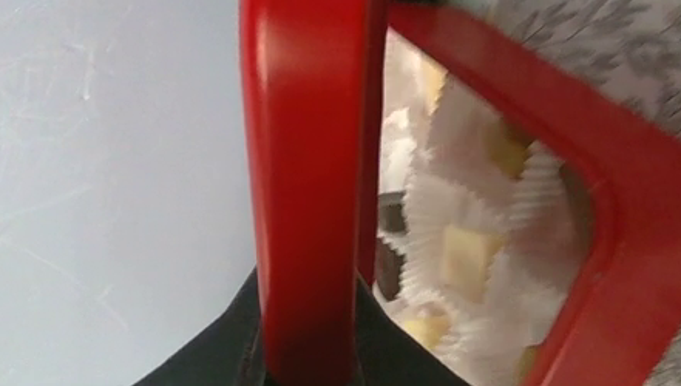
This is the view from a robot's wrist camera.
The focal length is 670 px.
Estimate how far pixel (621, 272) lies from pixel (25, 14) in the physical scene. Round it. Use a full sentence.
Measured in 3D, the distance from pixel (25, 14) to pixel (621, 272) is 41 cm.
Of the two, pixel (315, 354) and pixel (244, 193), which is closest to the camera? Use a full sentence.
Looking at pixel (315, 354) and pixel (244, 193), what sits nearer the lens is pixel (315, 354).
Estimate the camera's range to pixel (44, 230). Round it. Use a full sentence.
The depth of pixel (44, 230) is 49 cm.
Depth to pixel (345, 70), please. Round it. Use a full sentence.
The distance between the camera and pixel (345, 70) comes out to 7 cm.
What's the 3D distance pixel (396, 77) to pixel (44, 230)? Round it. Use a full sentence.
A string stretched from pixel (396, 77) to pixel (44, 230) would measure 31 cm.
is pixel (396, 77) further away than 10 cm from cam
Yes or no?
Yes
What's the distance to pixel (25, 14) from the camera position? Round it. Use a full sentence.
Looking through the camera, pixel (25, 14) is about 43 cm away.
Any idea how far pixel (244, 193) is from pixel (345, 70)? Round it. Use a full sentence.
Going straight from pixel (244, 193) to pixel (345, 70) covers 49 cm.
